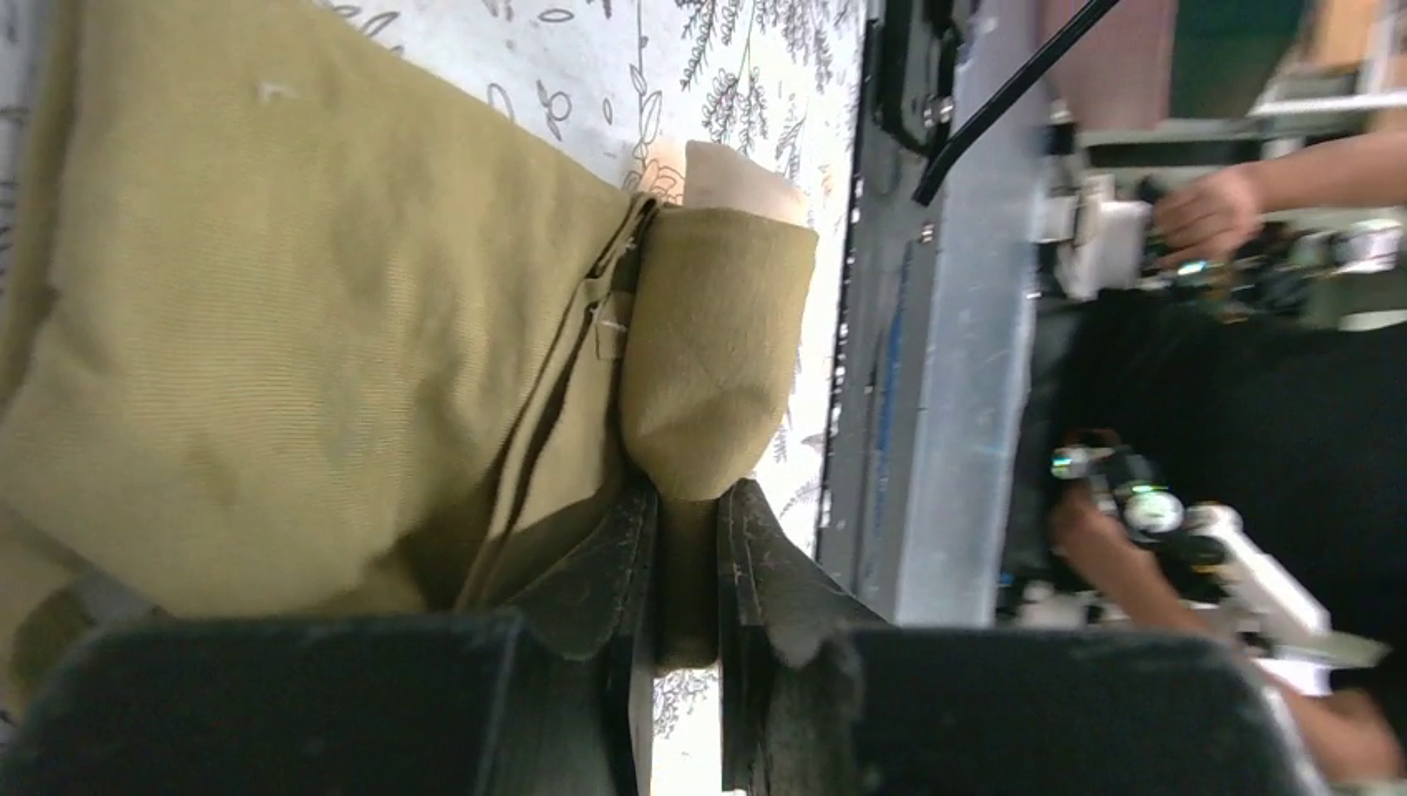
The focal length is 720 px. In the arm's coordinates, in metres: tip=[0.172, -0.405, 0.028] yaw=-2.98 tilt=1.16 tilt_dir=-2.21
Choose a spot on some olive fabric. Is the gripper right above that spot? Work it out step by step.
Olive fabric: at (364, 327)
Where the gripper would land: (659, 488)
Error right in the image ≈ -0.069 m
Error up in the image ≈ 0.039 m
Image right, in the arm's axes = (cos(yaw), sin(yaw)) = (cos(-2.98), sin(-2.98)) = (-0.987, -0.161)
Image up, in the arm's axes = (-sin(yaw), cos(yaw)) = (0.161, -0.987)
Move = error right × image right + error up × image up = -0.069 × (-0.987, -0.161) + 0.039 × (0.161, -0.987) = (0.074, -0.027) m
Target = tip + move = (0.172, -0.405) + (0.074, -0.027) = (0.246, -0.432) m
Distance to move = √(0.074² + (-0.027)²) = 0.079 m
Lined up (within 0.02 m)? 0.079 ≥ 0.02, so no
